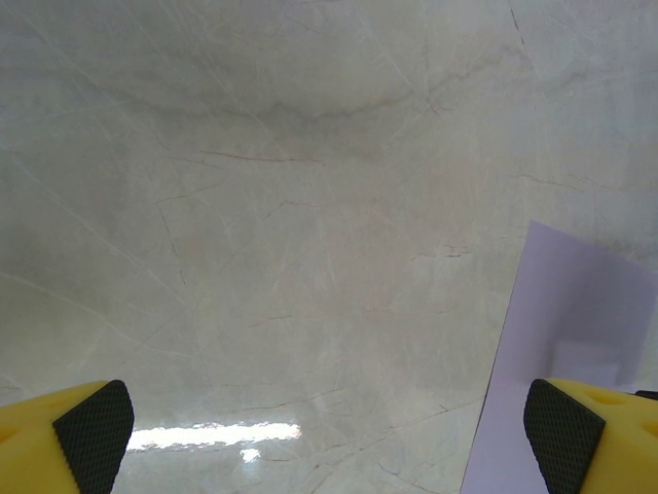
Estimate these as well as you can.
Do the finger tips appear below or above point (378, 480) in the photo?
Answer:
above
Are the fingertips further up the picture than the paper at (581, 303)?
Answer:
no
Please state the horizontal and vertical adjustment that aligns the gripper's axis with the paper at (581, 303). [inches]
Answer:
right by 6.7 in, down by 3.0 in
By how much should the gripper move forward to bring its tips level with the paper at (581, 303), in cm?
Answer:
15.2 cm
